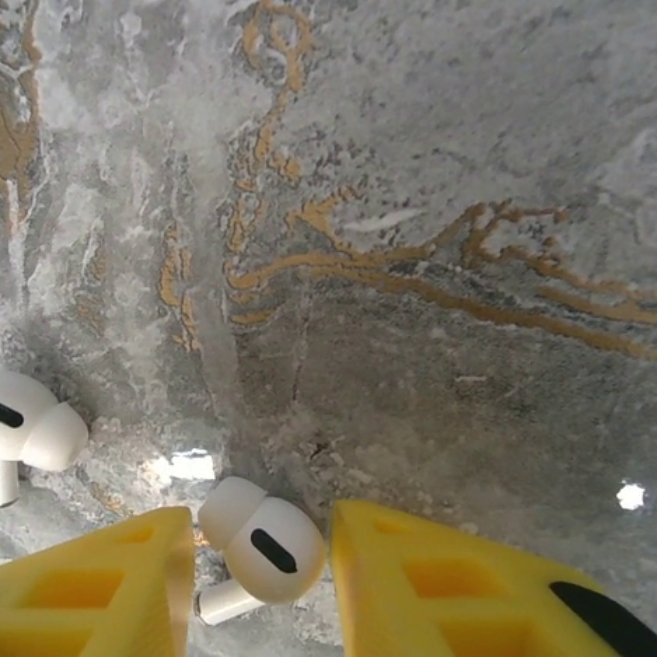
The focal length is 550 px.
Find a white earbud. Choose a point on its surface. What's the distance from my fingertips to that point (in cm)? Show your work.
Where the fingertips would meet: at (263, 528), depth ≈ 9.3 cm
White earbud: at (258, 545), depth ≈ 8.6 cm
Forward = object depth − fingertip depth = 8.6 − 9.3 = -0.7 cm
Right of the fingertips ≈ -0.1 cm
Down from the fingertips ≈ 0.0 cm
Total distance = √(forward² + right² + down²) = √((-0.7)² + (-0.1)² + 0.0²) = 0.7 cm
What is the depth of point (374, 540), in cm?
7.5
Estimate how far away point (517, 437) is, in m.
0.079
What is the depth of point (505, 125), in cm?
6.8
